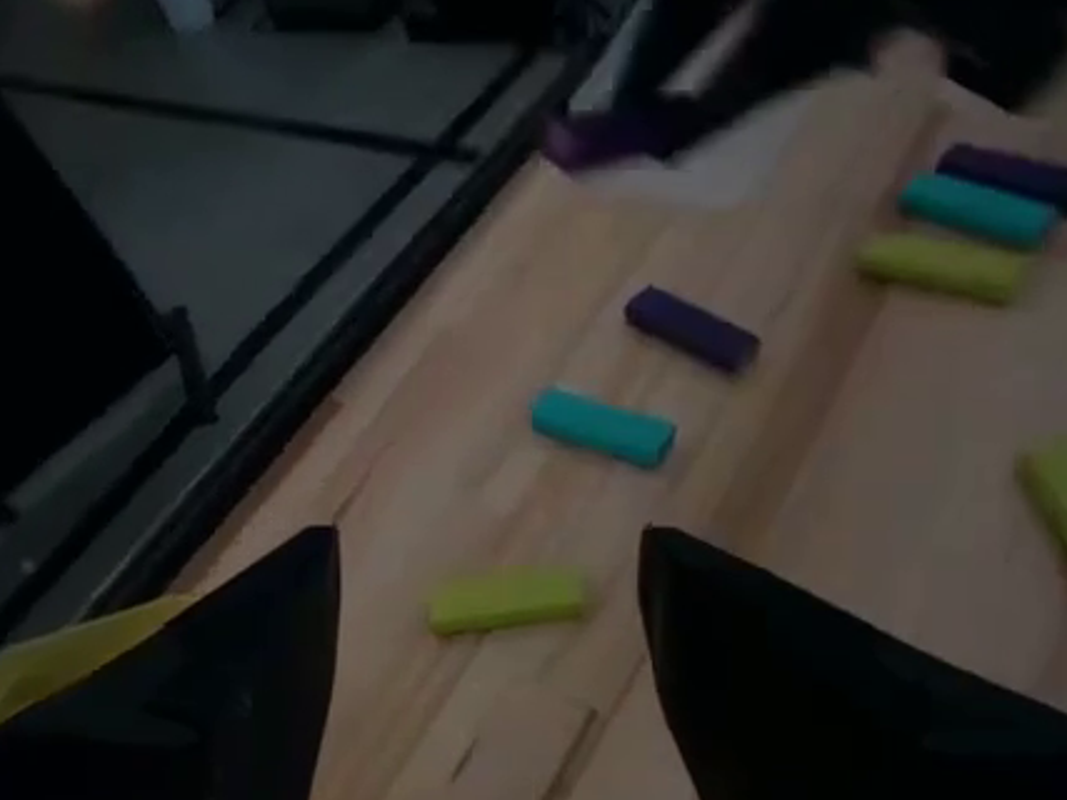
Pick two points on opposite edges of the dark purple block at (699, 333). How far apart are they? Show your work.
Actual size ≈ 7.6 cm
Opposite edges: (634, 300), (750, 359)
Size in pixels = √((750 − 634)² + (359 − 300)²) = 130 px
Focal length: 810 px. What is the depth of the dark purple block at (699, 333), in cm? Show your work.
Depth = focal length × actual size / size in pixels = 810 × 7.6 / 130 = 47.4 cm
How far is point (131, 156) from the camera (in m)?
2.670
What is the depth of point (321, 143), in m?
2.366
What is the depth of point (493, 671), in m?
0.377
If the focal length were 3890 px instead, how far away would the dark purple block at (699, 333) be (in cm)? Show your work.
Depth = focal length × actual size / size in pixels = 3890 × 7.6 / 130 = 227.4 cm
